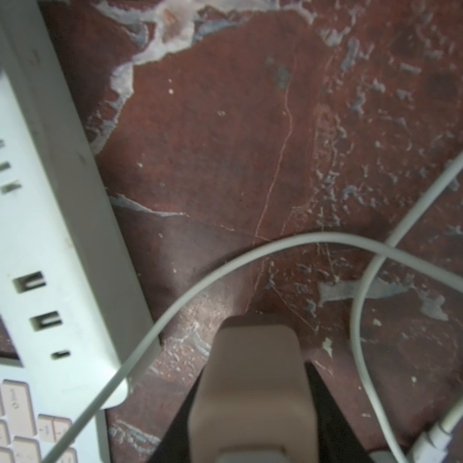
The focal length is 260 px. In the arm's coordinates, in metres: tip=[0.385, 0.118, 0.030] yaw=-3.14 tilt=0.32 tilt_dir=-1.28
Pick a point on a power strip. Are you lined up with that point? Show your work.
Power strip: at (5, 142)
Spot straight below the gripper: (262, 346)
Offset right in the picture ≈ -0.081 m
Offset up in the picture ≈ 0.076 m
Picture right, in the arm's axes = (cos(yaw), sin(yaw)) = (cos(-3.14), sin(-3.14)) = (-1.000, -0.002)
Picture up, in the arm's axes = (-sin(yaw), cos(yaw)) = (0.002, -1.000)
Move = offset right * picture right + offset up * picture up = -0.081 * (-1.000, -0.002) + 0.076 * (0.002, -1.000) = (0.081, -0.076) m
Target = tip + move = (0.385, 0.118) + (0.081, -0.076) = (0.466, 0.042) m
Distance to move = sqrt(0.081^2 + (-0.076)^2) = 0.111 m
Lined up (within 0.02 m)? 0.111 >= 0.02, so no
